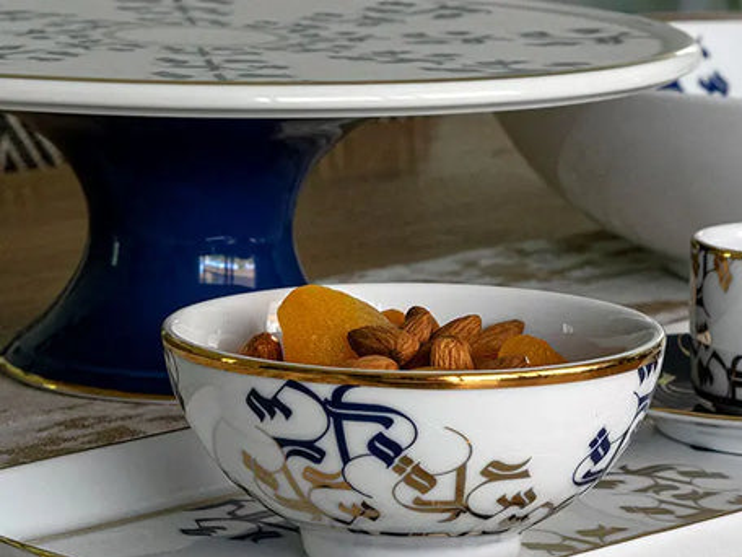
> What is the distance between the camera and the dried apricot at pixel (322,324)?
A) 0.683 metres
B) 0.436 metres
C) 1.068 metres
A) 0.683 metres
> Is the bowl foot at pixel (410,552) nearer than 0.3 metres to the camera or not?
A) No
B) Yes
A) No
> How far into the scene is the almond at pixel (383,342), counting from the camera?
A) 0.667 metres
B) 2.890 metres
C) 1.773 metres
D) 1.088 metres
A) 0.667 metres
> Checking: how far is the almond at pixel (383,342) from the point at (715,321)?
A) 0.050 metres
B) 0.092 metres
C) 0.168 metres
C) 0.168 metres
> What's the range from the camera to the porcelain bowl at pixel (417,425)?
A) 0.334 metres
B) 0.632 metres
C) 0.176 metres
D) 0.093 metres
B) 0.632 metres
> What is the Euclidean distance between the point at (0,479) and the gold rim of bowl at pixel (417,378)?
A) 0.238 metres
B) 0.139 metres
B) 0.139 metres
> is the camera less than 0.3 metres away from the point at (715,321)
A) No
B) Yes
A) No
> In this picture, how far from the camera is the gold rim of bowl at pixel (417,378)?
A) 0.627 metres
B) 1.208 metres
A) 0.627 metres
